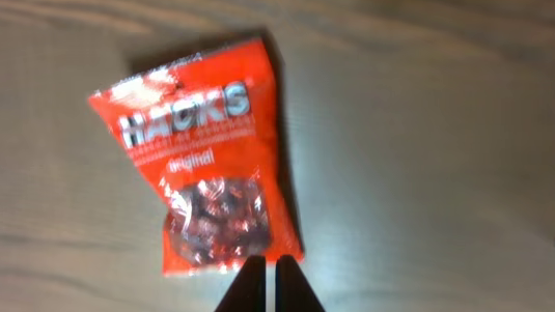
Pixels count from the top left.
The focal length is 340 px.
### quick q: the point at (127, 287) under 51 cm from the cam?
Yes.

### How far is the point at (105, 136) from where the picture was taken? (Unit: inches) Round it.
10 in.

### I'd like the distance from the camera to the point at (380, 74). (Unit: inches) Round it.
8 in.

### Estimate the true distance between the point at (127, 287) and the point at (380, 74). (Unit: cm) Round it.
29 cm.

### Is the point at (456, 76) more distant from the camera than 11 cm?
Yes.

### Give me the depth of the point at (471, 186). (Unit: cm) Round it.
23 cm.

